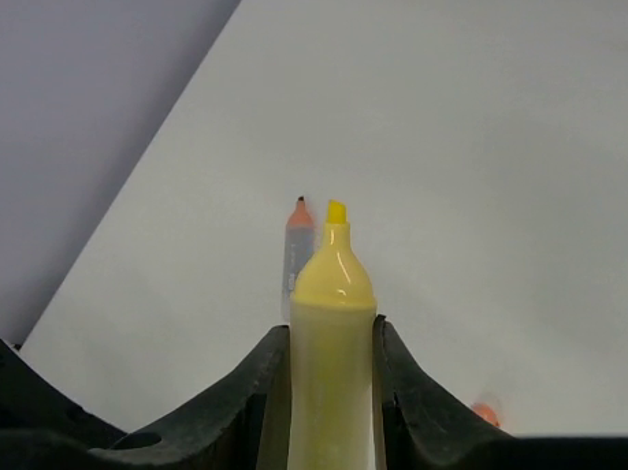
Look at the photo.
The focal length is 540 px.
How far does the camera sit from the spot at [174, 301]? The camera is 493 mm from the spot at [174, 301].
Is the spot at [309, 81] nearer the camera than the spot at [576, 239], or is it the reverse? The spot at [576, 239] is closest.
What's the range from the camera to the spot at [129, 18]? It's roughly 554 mm from the lens.
So how far away from us is the spot at [159, 263] in this picture? I'd estimate 522 mm.
I'm trying to figure out how much farther back the spot at [416, 204] is than the spot at [201, 439]. Any idea? Roughly 324 mm.
If I drew a straight line from the spot at [416, 204] to the spot at [576, 239], how long would it be? About 116 mm, straight-line.
Between the spot at [129, 18] and the spot at [201, 439], how far is it? 562 mm or so.
